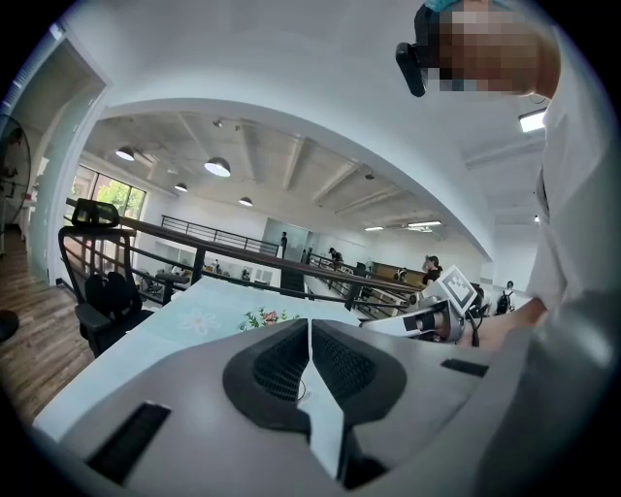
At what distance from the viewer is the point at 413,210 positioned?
15.001 ft

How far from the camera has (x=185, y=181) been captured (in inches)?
187.92

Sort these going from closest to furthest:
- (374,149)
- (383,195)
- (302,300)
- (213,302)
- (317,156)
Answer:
(213,302) → (302,300) → (374,149) → (317,156) → (383,195)

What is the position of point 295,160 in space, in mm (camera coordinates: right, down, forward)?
(-452, -2638, 3983)

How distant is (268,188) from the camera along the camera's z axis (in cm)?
569.1

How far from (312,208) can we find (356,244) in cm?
253.1

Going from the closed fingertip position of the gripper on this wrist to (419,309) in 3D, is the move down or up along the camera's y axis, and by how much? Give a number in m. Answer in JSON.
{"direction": "down", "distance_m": 0.037}

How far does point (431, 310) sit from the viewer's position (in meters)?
0.173

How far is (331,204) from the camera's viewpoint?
615.5 centimetres

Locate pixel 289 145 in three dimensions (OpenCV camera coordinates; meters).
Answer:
(-0.570, -2.827, 3.486)

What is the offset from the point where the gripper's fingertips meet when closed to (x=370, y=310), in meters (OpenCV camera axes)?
(1.593, 1.598, 3.513)

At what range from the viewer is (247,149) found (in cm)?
370.4

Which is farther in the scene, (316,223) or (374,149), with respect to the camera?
(316,223)

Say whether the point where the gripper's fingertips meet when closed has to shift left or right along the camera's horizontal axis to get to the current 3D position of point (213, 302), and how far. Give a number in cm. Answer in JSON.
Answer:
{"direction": "left", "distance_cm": 46.8}

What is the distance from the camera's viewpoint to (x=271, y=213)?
582.3cm

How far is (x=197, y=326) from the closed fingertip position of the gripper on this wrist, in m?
0.548

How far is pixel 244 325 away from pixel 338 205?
635.0 cm

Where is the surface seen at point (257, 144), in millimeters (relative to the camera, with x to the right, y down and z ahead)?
(-1525, -3023, 3568)

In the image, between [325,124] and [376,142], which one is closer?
[325,124]

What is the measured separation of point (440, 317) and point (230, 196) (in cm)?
674.8

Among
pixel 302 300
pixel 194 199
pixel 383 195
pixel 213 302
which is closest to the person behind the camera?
pixel 213 302

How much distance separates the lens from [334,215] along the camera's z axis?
6.179 m

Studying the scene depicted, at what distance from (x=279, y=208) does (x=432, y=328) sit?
6.157 m

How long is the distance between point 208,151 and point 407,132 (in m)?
5.486

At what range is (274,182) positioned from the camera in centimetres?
564.8

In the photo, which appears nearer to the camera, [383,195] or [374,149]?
[374,149]

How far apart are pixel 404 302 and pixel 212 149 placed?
21.216 feet
